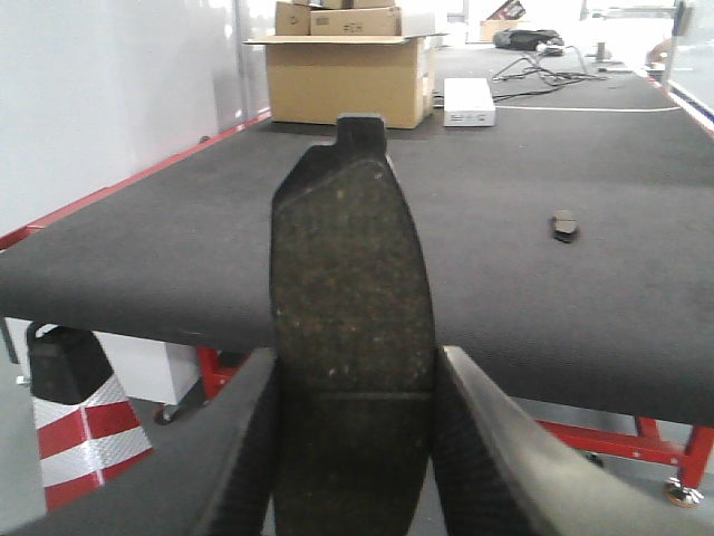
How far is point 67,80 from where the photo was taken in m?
1.12

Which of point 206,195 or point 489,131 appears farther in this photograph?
point 489,131

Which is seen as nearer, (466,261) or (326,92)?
(466,261)

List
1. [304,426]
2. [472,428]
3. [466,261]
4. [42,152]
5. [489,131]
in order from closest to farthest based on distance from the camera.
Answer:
[472,428] → [304,426] → [466,261] → [42,152] → [489,131]

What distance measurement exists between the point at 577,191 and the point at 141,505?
3.688 feet

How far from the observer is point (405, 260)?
0.12 m

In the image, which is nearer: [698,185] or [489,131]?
[698,185]

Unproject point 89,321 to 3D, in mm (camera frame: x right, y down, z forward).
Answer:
(-390, 104, 816)

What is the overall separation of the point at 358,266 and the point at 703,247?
89.6 cm

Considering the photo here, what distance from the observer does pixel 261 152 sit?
141.8 cm

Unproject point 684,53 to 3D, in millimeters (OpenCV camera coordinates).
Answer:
(1133, -680, 1906)

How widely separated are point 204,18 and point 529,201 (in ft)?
3.48

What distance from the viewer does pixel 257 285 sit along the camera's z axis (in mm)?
787

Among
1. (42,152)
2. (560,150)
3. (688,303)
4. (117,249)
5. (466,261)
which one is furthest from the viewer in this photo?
(560,150)

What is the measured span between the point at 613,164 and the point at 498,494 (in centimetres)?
130.0

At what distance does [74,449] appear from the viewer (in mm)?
1012

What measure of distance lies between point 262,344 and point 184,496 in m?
0.68

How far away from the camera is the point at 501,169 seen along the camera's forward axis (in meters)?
1.23

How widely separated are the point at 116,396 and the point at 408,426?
1077mm

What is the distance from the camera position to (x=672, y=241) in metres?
0.86

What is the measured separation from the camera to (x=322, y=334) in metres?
0.11

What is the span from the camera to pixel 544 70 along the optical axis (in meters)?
2.38

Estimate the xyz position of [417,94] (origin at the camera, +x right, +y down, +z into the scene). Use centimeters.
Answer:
(17.8, -44.4, 156.9)
